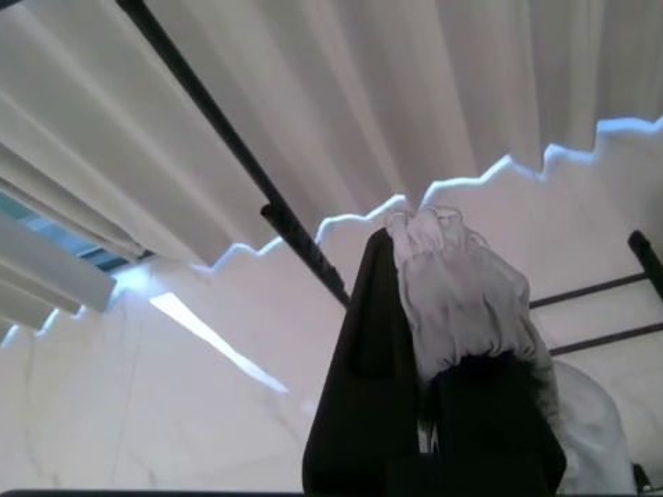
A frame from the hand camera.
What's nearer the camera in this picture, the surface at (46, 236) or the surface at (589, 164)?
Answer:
The surface at (589, 164)
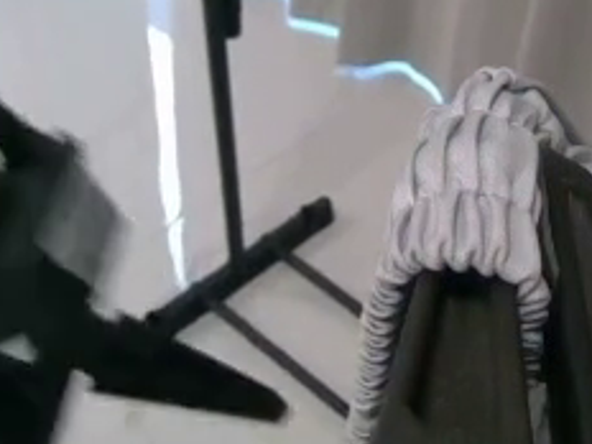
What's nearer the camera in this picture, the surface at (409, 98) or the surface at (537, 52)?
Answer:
The surface at (537, 52)
